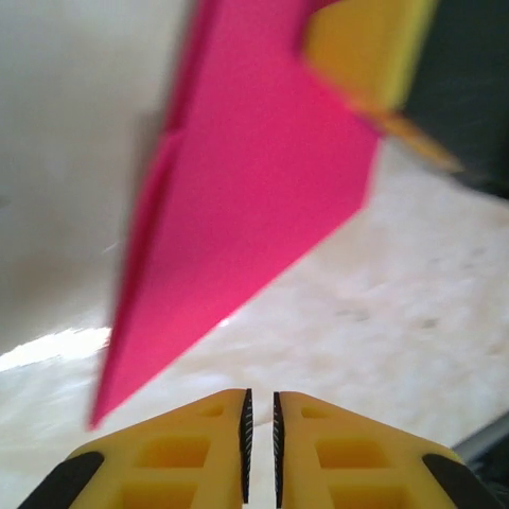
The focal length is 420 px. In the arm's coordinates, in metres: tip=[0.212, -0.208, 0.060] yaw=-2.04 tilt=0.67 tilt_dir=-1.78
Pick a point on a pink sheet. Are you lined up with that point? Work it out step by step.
Pink sheet: pixel (261, 164)
Where the gripper would land if it went straight down: (165, 328)
Error right in the image ≈ 0.036 m
Error up in the image ≈ 0.049 m
Image right, in the arm's axes = (cos(yaw), sin(yaw)) = (cos(-2.04), sin(-2.04)) = (-0.452, -0.892)
Image up, in the arm's axes = (-sin(yaw), cos(yaw)) = (0.892, -0.452)
Move = error right × image right + error up × image up = 0.036 × (-0.452, -0.892) + 0.049 × (0.892, -0.452) = (0.027, -0.054) m
Target = tip + move = (0.212, -0.208) + (0.027, -0.054) = (0.239, -0.262) m
Distance to move = √(0.027² + (-0.054)²) = 0.060 m
Lined up (within 0.02 m)? 0.060 ≥ 0.02, so no
